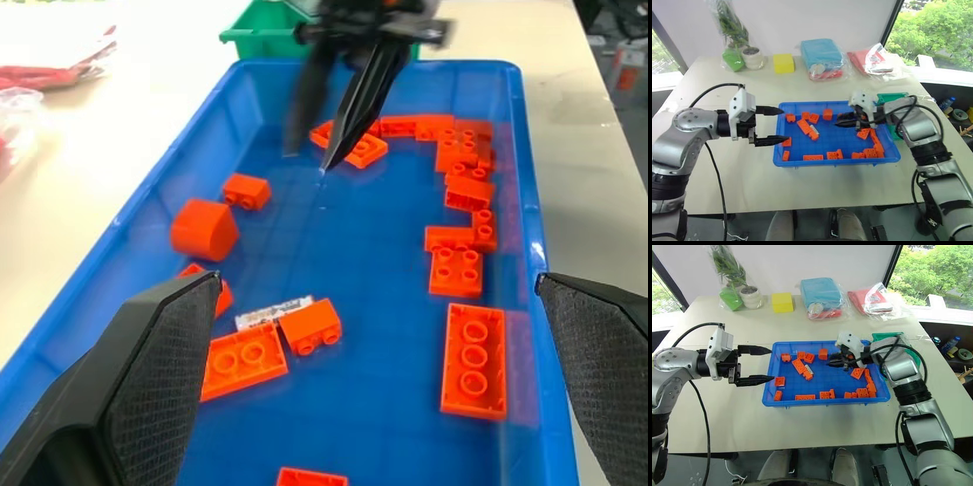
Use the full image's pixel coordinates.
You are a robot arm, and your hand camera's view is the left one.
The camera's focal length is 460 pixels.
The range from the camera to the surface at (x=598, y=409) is 8 centimeters.
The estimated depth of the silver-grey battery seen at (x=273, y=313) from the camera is 26 centimeters.
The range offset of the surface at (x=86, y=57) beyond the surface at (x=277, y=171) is 17 centimeters.
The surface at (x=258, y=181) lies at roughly 33 centimeters from the camera.
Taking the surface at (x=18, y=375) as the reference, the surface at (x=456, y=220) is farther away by 11 centimeters.
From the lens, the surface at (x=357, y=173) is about 35 centimeters away.
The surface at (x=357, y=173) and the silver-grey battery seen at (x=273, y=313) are 14 centimeters apart.
